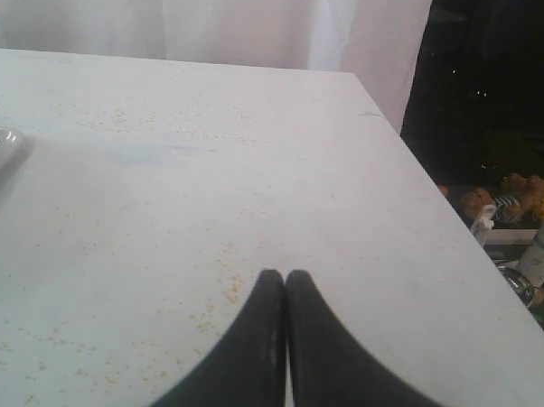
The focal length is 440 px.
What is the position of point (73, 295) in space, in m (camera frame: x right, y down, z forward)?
(-0.136, 0.063, 0.313)

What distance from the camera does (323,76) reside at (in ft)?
2.331

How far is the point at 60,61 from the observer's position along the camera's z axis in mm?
637

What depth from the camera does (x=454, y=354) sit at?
0.308 m

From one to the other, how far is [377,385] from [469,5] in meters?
2.320

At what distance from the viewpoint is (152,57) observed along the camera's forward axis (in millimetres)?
713

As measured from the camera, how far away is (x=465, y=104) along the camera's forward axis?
2.204 metres

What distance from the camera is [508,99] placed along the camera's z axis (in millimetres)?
2189

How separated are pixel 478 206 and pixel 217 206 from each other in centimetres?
131.0

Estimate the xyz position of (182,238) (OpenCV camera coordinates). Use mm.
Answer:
(-74, 29, 369)

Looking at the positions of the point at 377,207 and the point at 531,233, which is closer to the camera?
the point at 377,207

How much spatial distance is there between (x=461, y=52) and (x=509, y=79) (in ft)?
0.896

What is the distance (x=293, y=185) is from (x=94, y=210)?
18.6cm

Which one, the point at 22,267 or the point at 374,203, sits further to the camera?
the point at 374,203

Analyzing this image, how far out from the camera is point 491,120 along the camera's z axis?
2.111m

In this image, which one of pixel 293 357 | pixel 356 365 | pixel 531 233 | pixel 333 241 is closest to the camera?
pixel 356 365

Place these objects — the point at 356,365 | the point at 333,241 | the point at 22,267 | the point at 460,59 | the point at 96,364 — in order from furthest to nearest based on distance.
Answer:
the point at 460,59, the point at 333,241, the point at 22,267, the point at 96,364, the point at 356,365

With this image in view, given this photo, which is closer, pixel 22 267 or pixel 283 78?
pixel 22 267

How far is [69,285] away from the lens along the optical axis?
319 mm

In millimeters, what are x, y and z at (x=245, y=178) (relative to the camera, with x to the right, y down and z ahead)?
(-27, -26, 449)

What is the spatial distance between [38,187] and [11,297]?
0.129m

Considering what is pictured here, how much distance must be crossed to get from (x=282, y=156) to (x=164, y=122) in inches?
5.90

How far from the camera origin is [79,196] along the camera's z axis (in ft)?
1.309
